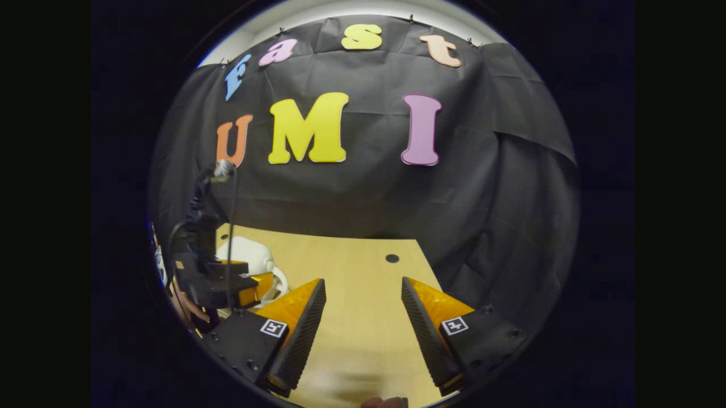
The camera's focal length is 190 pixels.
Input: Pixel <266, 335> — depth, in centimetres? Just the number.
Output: 6.5
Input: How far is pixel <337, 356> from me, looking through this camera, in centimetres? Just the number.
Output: 33.6
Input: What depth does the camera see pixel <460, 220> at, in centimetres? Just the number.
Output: 87.6
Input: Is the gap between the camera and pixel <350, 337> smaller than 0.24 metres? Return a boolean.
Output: false
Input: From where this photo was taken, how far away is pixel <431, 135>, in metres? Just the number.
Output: 0.680
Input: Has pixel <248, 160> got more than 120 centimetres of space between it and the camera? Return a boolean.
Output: false
